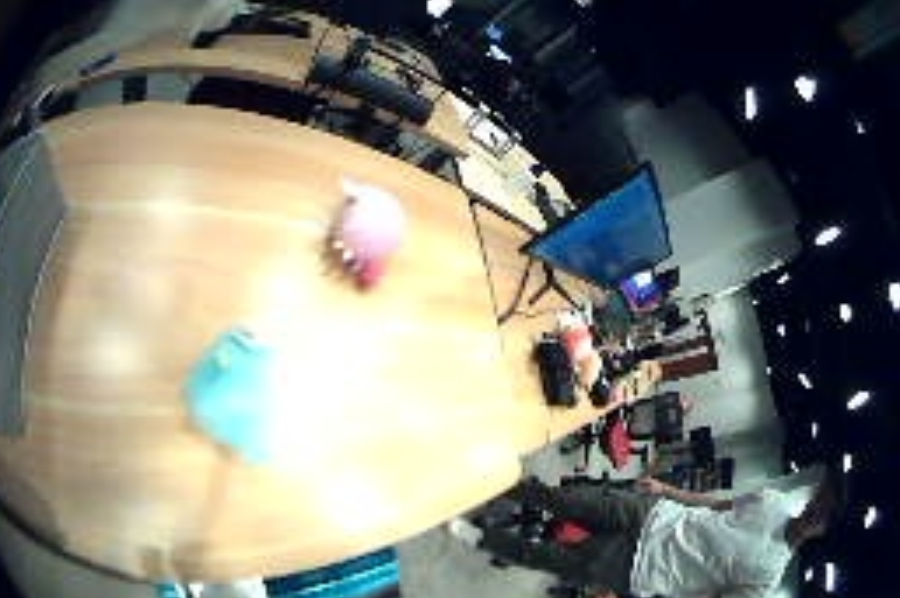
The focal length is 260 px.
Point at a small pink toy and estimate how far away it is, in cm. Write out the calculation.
Position in the image: (365, 232)
Edge pixels: (334, 227), (398, 246)
Apparent size = sqrt((398 - 334)**2 + (246 - 227)**2) = 67 px
True size ~ 9.8 cm
Distance from the camera = focal length * true size / apparent size = 260 * 9.8 / 67 = 38.0 cm
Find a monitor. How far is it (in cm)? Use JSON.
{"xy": [611, 243], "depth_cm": 65.5}
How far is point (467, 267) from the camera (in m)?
0.582
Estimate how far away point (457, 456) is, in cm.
42.2
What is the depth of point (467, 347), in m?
0.509
